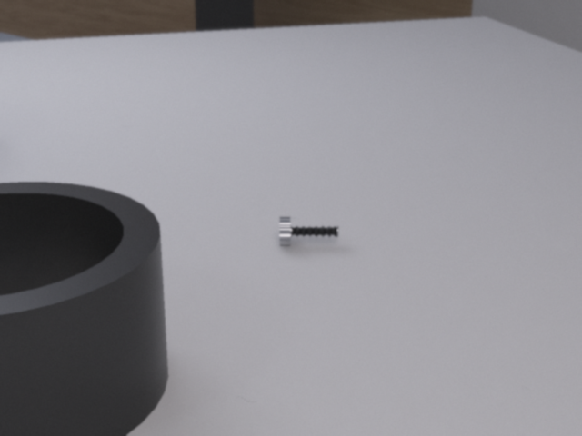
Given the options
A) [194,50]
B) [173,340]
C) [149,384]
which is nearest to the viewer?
[149,384]

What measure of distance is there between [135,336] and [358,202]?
19.2cm

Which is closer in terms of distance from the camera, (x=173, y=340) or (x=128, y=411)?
(x=128, y=411)

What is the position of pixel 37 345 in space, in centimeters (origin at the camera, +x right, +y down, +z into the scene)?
(-6.3, 3.2, 23.2)

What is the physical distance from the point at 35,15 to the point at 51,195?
15.833 ft

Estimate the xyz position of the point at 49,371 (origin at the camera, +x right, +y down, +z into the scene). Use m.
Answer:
(-0.061, 0.039, 0.236)

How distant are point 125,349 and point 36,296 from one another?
0.031 metres

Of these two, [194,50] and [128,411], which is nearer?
[128,411]

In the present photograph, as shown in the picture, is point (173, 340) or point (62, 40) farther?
point (62, 40)

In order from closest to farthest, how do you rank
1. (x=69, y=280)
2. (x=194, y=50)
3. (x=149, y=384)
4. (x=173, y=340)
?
(x=69, y=280) → (x=149, y=384) → (x=173, y=340) → (x=194, y=50)

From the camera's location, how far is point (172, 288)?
34.6cm

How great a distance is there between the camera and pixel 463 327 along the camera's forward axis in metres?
0.319

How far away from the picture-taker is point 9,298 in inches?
9.18

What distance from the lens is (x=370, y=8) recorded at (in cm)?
343.9

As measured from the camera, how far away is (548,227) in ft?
1.314

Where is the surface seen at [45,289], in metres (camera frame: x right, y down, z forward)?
(-0.062, 0.018, 0.238)

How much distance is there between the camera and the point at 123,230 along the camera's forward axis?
27.8cm

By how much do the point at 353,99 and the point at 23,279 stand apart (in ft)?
1.067

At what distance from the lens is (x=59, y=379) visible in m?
0.238

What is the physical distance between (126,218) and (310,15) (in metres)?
3.447

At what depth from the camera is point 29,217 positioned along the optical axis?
306 millimetres

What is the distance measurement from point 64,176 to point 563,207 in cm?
23.8

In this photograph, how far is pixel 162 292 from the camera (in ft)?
0.902
